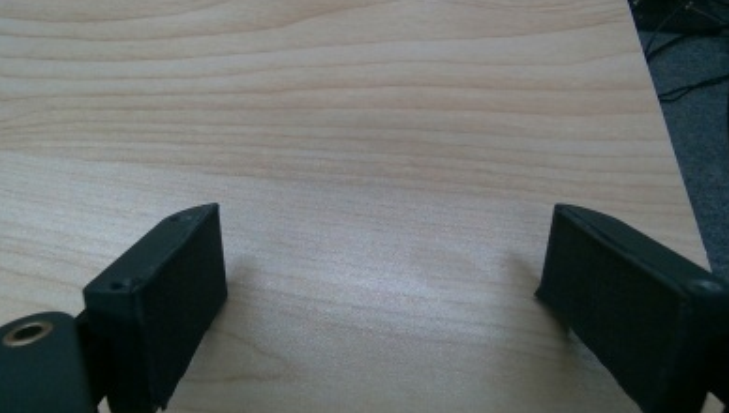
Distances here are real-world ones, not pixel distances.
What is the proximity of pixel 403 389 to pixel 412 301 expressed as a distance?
0.020 meters

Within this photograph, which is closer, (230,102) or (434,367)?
(434,367)

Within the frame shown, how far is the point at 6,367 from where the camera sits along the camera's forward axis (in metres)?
0.050

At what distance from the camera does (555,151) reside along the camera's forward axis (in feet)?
0.411

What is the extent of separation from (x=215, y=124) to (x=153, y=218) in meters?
0.035

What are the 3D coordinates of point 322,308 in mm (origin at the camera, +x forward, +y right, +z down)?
(100, -10, 25)

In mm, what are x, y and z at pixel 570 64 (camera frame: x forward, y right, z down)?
(143, 71, -49)

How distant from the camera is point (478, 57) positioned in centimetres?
14.3

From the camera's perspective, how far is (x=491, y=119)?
0.130 meters

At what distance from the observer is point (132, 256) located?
2.61 inches

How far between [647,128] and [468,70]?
0.058 meters

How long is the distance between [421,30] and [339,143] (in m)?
0.059

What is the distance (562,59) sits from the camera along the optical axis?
144 mm

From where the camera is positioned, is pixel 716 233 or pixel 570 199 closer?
pixel 570 199

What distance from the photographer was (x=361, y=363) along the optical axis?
0.095m

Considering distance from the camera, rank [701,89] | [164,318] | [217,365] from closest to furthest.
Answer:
1. [164,318]
2. [217,365]
3. [701,89]

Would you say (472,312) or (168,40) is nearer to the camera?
(472,312)

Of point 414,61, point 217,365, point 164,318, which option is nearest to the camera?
point 164,318

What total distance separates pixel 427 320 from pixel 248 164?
0.218 feet

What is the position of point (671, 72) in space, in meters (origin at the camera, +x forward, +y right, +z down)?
(1.157, 0.856, -0.375)

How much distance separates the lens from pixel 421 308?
0.332 feet

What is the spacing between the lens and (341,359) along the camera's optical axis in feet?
0.312

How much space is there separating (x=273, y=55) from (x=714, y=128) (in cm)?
132.2
